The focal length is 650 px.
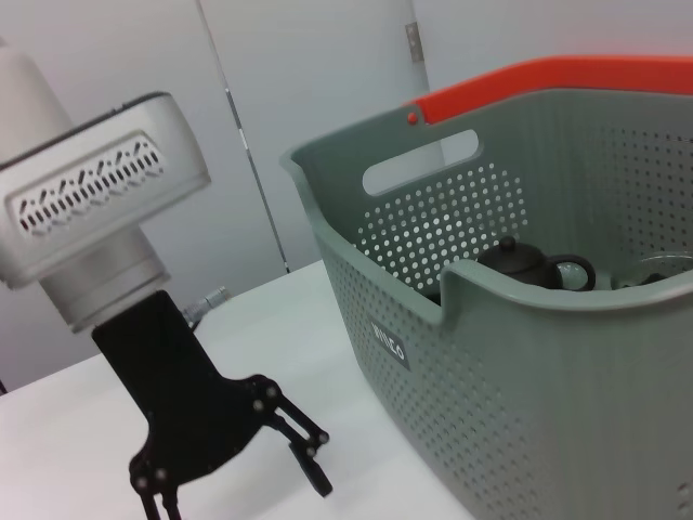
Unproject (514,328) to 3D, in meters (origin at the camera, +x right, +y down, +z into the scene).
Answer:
(0.060, 0.024, 0.244)

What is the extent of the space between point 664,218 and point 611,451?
0.31 meters

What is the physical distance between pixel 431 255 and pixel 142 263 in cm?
31.3

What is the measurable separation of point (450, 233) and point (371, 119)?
0.13 m

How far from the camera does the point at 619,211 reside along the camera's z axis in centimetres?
55.0

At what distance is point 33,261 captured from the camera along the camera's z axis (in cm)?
30.0

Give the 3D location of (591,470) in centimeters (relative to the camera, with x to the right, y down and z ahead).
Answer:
(9.3, 8.0, 25.7)

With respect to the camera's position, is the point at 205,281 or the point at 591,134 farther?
the point at 205,281

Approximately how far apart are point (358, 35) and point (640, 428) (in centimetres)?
65.9

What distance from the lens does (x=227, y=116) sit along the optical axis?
2.604ft

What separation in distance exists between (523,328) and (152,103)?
7.72 inches

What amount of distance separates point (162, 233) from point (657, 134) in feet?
1.88

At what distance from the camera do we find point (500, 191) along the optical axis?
59.9 centimetres

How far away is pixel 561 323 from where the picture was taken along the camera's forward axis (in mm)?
223

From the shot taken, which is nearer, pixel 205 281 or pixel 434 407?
pixel 434 407

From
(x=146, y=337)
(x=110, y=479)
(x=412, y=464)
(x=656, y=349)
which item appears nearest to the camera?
(x=656, y=349)

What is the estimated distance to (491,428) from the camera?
30.6 centimetres

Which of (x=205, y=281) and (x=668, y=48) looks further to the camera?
(x=205, y=281)

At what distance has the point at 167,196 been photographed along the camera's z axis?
313mm

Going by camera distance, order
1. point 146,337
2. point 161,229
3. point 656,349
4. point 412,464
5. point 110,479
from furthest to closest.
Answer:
point 161,229 > point 110,479 > point 412,464 > point 146,337 > point 656,349

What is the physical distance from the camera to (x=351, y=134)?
20.78 inches

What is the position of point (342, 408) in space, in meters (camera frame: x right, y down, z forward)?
(-0.008, 0.115, 0.521)

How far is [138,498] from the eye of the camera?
490mm
